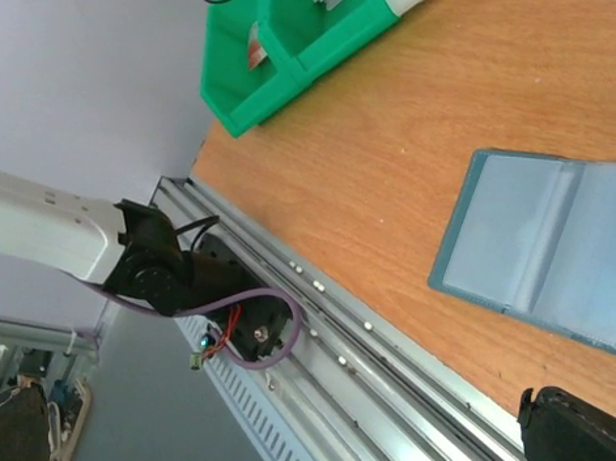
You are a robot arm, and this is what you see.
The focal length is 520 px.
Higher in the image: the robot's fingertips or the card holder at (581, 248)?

The card holder at (581, 248)

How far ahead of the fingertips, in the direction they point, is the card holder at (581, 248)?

Roughly 7.3 in

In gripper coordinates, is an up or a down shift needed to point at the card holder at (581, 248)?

Down

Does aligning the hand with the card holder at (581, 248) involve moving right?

Yes

